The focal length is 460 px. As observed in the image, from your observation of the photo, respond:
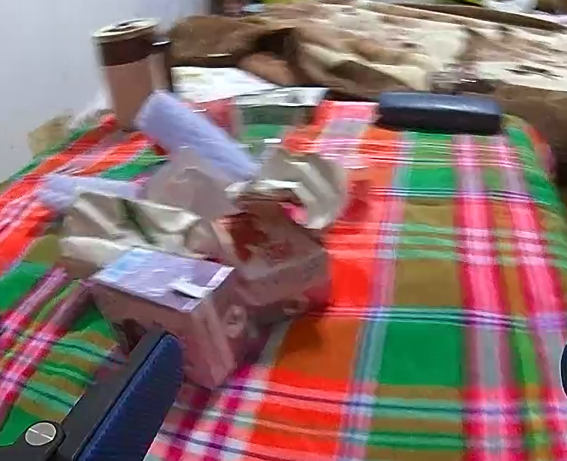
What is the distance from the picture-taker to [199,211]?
313 mm

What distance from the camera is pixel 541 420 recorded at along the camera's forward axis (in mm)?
171

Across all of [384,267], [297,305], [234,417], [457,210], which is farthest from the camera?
[457,210]

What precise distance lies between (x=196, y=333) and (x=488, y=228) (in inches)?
8.37

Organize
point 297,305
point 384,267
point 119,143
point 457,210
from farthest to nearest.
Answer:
point 119,143
point 457,210
point 384,267
point 297,305

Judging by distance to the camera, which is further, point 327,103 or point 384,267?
point 327,103

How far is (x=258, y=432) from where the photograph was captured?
0.195 meters

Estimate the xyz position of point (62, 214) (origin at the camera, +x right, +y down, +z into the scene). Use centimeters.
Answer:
(-20.8, -1.2, 39.4)

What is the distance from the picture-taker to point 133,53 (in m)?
0.524

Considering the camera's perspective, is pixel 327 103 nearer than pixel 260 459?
No

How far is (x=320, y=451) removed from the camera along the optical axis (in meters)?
0.183

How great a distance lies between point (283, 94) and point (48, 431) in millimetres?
507

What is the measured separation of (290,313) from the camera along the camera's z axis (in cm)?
25.7

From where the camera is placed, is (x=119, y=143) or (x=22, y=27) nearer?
(x=119, y=143)

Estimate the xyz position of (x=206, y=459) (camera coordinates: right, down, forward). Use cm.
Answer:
(-3.8, 10.1, 18.5)

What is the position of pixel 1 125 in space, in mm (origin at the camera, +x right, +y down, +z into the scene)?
(-926, -314, 1256)

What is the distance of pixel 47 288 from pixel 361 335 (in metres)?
0.225

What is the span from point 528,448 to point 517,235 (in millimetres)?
168

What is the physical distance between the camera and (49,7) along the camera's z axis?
1.347m

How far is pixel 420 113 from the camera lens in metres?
0.467

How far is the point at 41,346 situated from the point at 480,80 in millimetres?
824

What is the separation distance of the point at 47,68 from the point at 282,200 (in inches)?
61.01

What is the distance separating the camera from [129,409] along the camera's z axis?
85 mm
